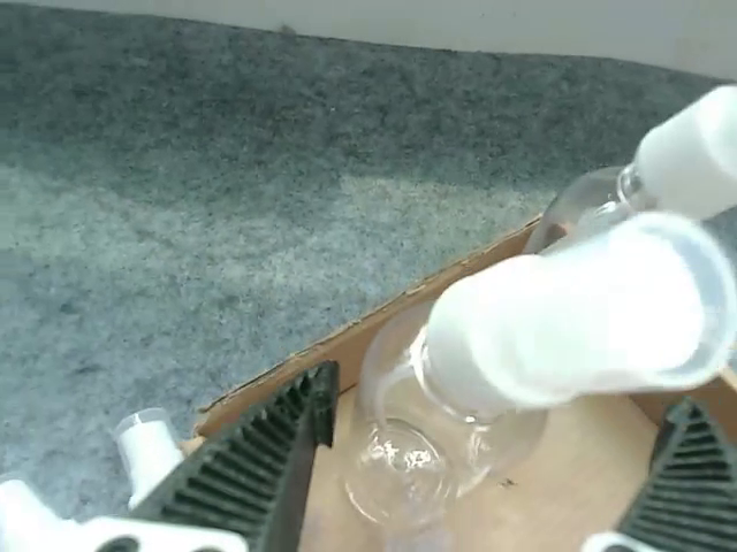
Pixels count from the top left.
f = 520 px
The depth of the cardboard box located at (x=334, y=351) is sixteen centimetres.
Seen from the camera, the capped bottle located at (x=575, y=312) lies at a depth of six centimetres.
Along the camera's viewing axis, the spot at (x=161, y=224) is twenty-two centimetres out.
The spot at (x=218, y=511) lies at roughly eight centimetres from the camera.
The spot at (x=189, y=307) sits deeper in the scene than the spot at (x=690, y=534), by thirteen centimetres.
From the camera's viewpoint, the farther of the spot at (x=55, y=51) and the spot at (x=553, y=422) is the spot at (x=55, y=51).
